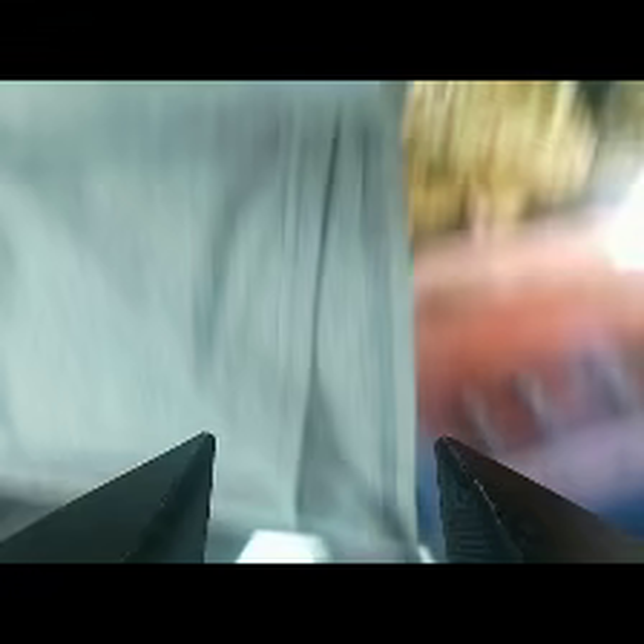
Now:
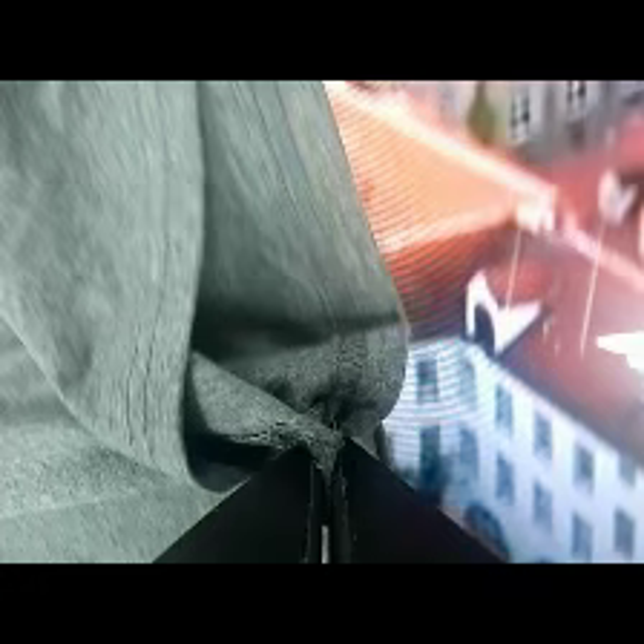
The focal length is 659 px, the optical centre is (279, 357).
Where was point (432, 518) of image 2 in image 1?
on the gripper
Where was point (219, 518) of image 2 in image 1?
on the gripper
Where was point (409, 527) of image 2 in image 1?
on the gripper
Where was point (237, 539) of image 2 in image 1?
on the gripper
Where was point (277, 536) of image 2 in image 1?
on the gripper
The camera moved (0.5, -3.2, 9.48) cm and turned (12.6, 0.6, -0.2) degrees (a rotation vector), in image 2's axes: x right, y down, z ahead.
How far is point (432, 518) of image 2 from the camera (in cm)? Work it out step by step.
Same point in image 1: it moves with the camera, so can't triangulate
Estimated depth ≈ 11.7 cm
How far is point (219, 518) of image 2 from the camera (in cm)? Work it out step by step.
Same point in image 1: it moves with the camera, so can't triangulate
Estimated depth ≈ 11.5 cm
